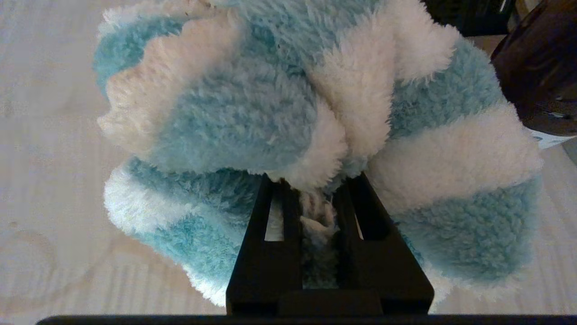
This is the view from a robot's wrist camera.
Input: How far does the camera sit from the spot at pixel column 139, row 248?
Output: approx. 23.0 cm
